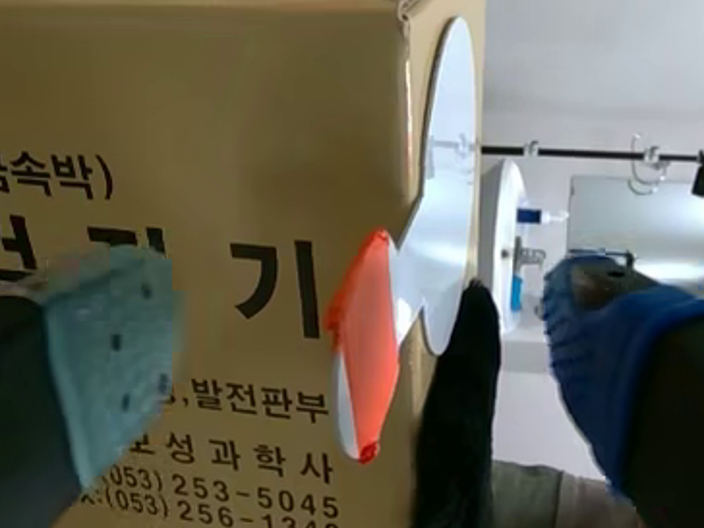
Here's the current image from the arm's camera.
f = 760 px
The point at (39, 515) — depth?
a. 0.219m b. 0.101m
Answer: b.
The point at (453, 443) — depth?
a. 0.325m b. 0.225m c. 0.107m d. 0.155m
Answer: d.
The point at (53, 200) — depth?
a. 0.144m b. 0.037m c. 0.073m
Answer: a.
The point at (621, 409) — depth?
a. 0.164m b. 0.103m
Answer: b.
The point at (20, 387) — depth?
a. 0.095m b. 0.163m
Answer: a.
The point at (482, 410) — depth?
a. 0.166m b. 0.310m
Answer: a.
